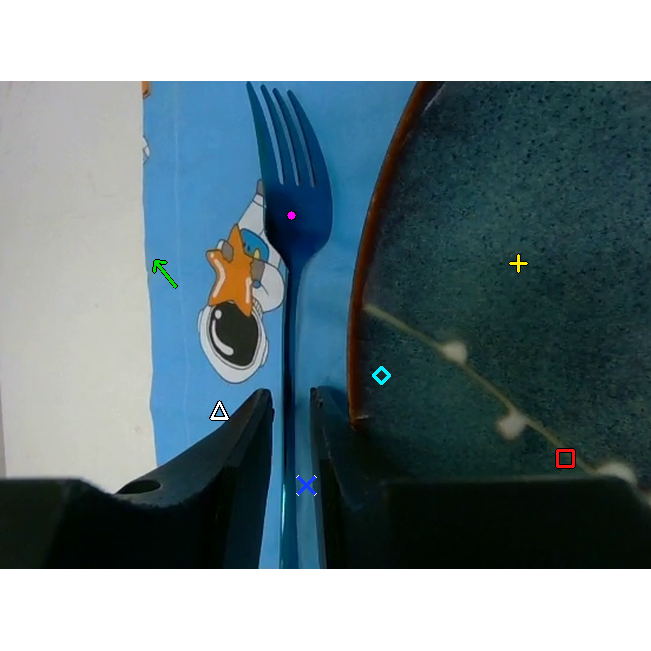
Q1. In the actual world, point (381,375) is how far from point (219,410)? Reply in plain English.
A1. I get 9.7 cm.

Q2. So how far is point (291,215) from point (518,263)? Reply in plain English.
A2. That's roughly 7.9 cm.

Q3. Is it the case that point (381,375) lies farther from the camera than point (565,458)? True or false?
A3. True.

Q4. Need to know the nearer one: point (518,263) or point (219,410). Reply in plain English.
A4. Point (518,263) is in front.

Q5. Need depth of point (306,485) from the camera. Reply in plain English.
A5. Close to 16.1 cm.

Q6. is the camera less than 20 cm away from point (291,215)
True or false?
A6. True.

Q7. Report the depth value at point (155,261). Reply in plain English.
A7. Estimated at 22.0 cm.

